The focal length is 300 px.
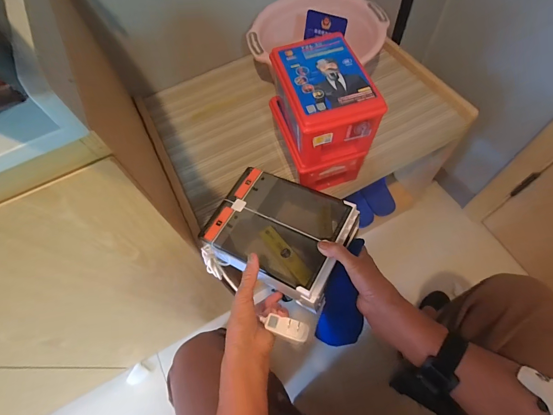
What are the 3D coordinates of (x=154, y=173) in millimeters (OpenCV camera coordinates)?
(-263, -73, 639)

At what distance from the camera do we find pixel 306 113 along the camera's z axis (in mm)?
441

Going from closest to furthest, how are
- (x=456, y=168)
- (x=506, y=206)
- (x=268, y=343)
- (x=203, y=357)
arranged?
(x=268, y=343) < (x=203, y=357) < (x=506, y=206) < (x=456, y=168)

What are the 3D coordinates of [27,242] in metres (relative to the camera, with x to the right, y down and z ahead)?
(-0.265, 0.037, 0.315)

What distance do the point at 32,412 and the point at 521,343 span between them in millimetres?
1652

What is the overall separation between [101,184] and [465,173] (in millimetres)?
1096

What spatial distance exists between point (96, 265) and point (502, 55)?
103.5 centimetres

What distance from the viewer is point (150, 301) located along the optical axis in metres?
0.599

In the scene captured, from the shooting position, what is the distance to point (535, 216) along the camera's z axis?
0.863 m

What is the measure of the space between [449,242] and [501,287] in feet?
1.750

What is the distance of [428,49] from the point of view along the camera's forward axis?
0.906 metres

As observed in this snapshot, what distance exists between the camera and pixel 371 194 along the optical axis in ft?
3.253

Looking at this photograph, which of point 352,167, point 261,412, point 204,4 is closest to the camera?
point 261,412

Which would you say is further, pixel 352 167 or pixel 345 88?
pixel 352 167

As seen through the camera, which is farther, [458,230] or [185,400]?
[458,230]

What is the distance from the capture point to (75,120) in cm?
23.3

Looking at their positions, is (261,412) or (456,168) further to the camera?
(456,168)

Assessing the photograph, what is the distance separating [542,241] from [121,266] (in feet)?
3.571

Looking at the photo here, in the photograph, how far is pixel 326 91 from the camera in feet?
1.500

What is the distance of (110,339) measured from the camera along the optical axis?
0.656 m

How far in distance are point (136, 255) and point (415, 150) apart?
66.2 centimetres

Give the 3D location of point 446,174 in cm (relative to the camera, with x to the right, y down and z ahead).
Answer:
(61.7, -11.9, 107.4)

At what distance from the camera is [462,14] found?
78.9 cm
